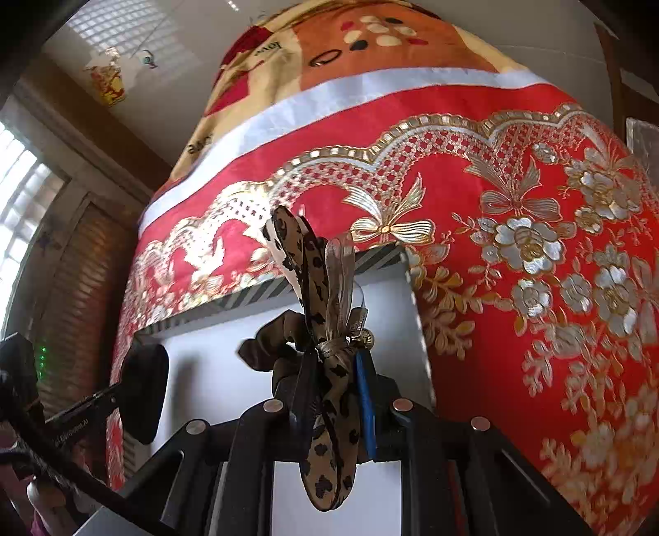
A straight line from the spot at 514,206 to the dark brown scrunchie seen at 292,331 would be 176 mm long.
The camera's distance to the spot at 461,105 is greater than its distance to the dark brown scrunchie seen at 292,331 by 36 mm.
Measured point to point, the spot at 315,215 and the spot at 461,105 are 175 mm apart.
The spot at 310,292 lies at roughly 109 mm from the camera.
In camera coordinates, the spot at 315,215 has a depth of 218 mm.
